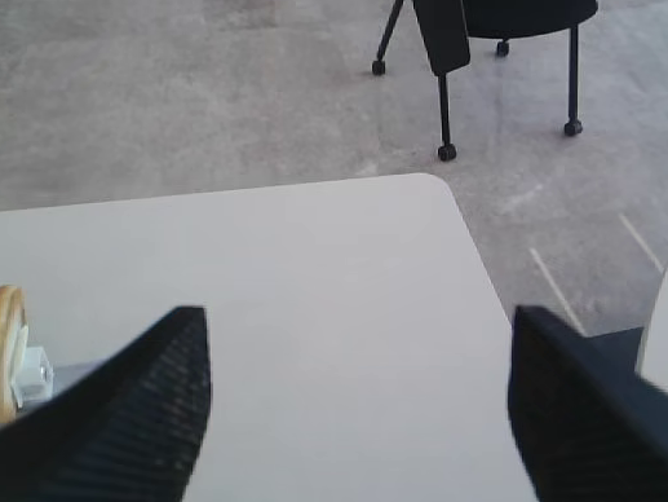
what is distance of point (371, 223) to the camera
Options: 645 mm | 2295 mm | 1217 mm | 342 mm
645 mm
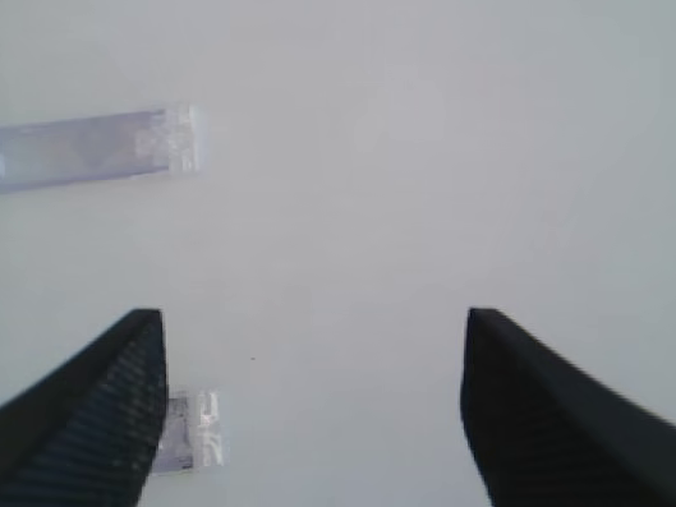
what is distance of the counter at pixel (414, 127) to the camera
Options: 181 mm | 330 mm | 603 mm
330 mm
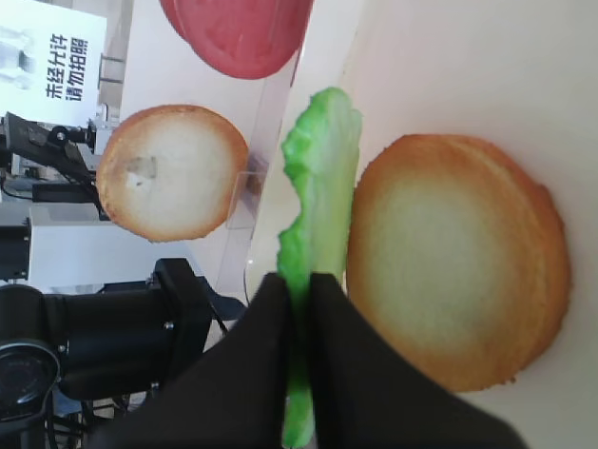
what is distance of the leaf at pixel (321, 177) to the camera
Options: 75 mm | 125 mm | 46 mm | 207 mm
125 mm
